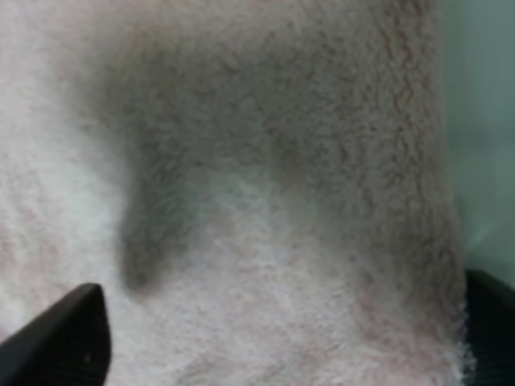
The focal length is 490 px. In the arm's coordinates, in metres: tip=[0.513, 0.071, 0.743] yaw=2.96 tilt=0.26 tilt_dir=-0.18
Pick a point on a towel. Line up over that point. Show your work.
Towel: at (228, 162)
Going straight down, the gripper lands at: (274, 315)
Offset right in the image ≈ -0.010 m
Offset up in the image ≈ 0.040 m
Image right, in the arm's axes = (cos(yaw), sin(yaw)) = (cos(2.96), sin(2.96)) = (-0.984, 0.181)
Image up, in the arm's axes = (-sin(yaw), cos(yaw)) = (-0.181, -0.984)
Move = offset right × image right + offset up × image up = -0.010 × (-0.984, 0.181) + 0.040 × (-0.181, -0.984) = (0.003, -0.041) m
Target = tip + move = (0.513, 0.071) + (0.003, -0.041) = (0.516, 0.030) m
Distance to move = √(0.003² + (-0.041)²) = 0.041 m
Lined up before moving (within 0.02 m)? 0.041 ≥ 0.02, so no
